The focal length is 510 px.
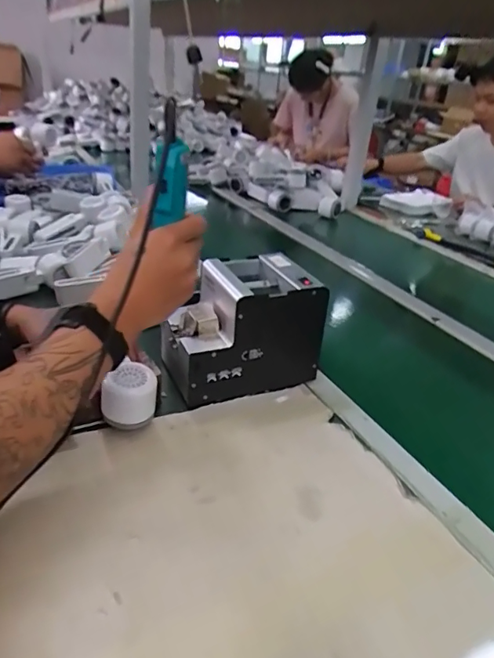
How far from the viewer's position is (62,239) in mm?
929

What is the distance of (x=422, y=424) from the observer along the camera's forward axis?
1364mm

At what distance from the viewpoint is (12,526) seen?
439 millimetres

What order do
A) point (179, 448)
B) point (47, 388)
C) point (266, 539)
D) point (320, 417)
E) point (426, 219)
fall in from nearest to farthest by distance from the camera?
point (47, 388), point (266, 539), point (179, 448), point (320, 417), point (426, 219)

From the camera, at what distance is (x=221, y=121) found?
2245 millimetres

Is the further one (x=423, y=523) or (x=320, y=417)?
(x=320, y=417)

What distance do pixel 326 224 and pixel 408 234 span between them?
228 mm

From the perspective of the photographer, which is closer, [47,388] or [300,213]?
[47,388]

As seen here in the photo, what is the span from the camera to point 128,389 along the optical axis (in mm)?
530

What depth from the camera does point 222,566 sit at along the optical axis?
0.428m

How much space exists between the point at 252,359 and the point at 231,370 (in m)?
0.029

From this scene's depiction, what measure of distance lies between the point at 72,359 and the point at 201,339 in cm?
19.9

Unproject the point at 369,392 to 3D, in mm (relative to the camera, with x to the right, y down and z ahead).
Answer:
(360, 188, 1485)

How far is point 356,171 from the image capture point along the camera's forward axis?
4.656 ft

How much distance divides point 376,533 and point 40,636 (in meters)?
0.288

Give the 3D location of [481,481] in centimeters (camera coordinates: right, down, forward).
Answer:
(57.0, 37.0, 122.7)

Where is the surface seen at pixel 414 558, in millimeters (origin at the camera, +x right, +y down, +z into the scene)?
(148, 203, 448)

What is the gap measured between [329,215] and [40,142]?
29.79 inches

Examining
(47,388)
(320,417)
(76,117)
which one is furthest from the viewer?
(76,117)

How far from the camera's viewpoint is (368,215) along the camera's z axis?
1431mm

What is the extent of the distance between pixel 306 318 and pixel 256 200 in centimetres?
97.5

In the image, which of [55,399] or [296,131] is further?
[296,131]

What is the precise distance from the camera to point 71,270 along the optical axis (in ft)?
2.634
